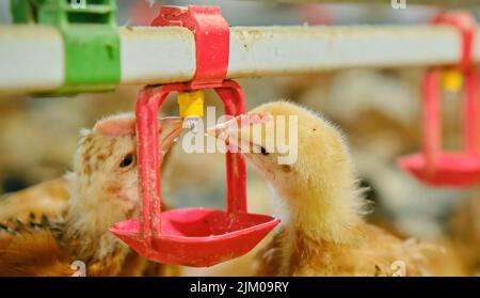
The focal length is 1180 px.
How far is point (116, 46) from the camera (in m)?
0.490
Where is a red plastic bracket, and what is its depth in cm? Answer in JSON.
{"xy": [204, 41], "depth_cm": 52.5}
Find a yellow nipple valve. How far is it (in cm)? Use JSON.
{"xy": [191, 108], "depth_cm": 53.7}
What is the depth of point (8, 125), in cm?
67.7
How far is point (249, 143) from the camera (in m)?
0.563
